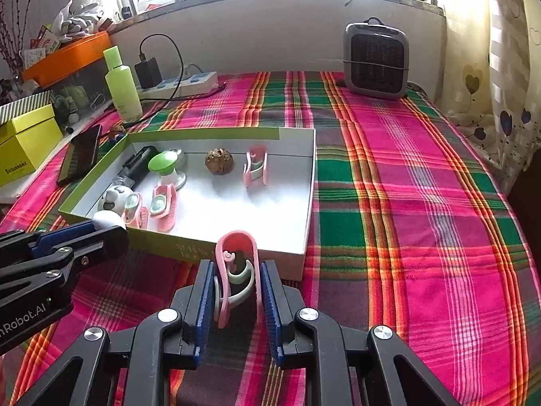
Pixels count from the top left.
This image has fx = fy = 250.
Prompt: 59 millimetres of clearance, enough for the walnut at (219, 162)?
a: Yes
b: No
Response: a

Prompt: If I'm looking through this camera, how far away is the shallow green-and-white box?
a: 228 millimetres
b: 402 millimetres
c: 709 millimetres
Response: a

